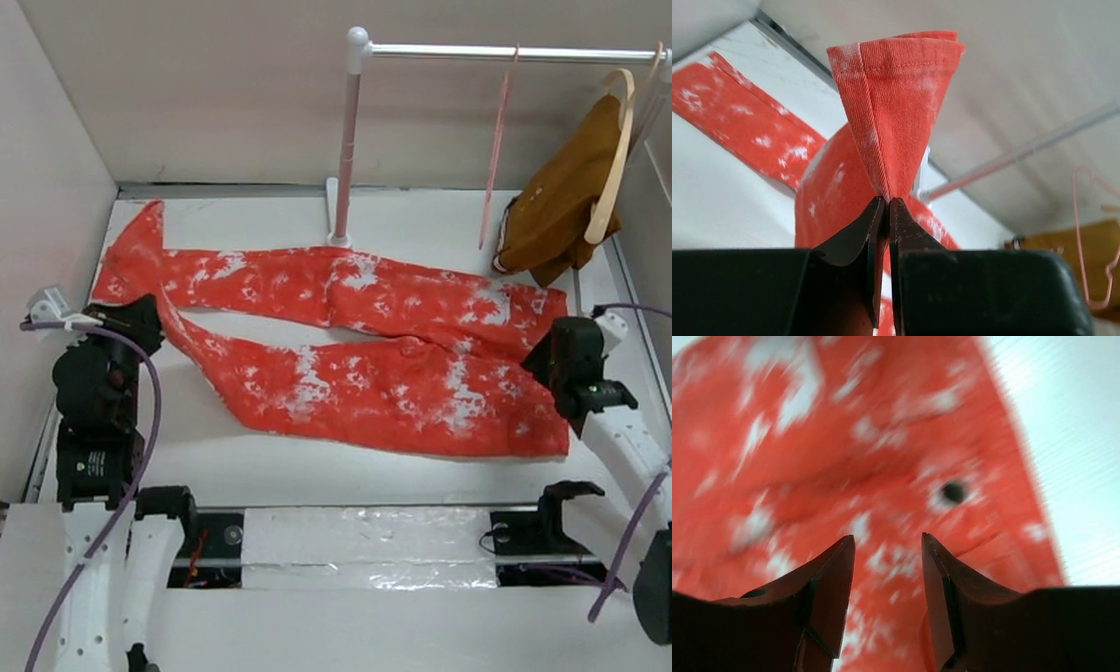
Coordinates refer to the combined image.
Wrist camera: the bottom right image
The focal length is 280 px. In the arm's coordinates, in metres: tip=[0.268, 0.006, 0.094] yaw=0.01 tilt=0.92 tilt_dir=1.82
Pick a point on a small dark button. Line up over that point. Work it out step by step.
Small dark button: pixel (954, 490)
Where the gripper would land: (915, 532)
Gap right in the picture ≈ 0.028 m
Gap up in the picture ≈ 0.031 m
Picture right, in the arm's axes = (cos(yaw), sin(yaw)) = (cos(0.01), sin(0.01)) = (1.000, 0.010)
Picture up, in the arm's axes = (-sin(yaw), cos(yaw)) = (-0.010, 1.000)
Move = gap right × picture right + gap up × picture up = 0.028 × (1.000, 0.010) + 0.031 × (-0.010, 1.000) = (0.028, 0.031) m
Goal = tip + move = (0.268, 0.006) + (0.028, 0.031) = (0.296, 0.037) m
Length of the move = √(0.028² + 0.031²) = 0.042 m
Already lined up (within 0.02 m)? 0.042 ≥ 0.02, so no
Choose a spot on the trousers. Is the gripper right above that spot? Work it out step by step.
Trousers: pixel (847, 440)
Where the gripper would land: (915, 532)
Gap right in the picture ≈ -0.056 m
Gap up in the picture ≈ 0.074 m
Picture right, in the arm's axes = (cos(yaw), sin(yaw)) = (cos(0.01), sin(0.01)) = (1.000, 0.010)
Picture up, in the arm's axes = (-sin(yaw), cos(yaw)) = (-0.010, 1.000)
Move = gap right × picture right + gap up × picture up = -0.056 × (1.000, 0.010) + 0.074 × (-0.010, 1.000) = (-0.057, 0.073) m
Goal = tip + move = (0.268, 0.006) + (-0.057, 0.073) = (0.211, 0.079) m
Length of the move = √((-0.057)² + 0.073²) = 0.093 m
Lined up (within 0.02 m)? 0.093 ≥ 0.02, so no
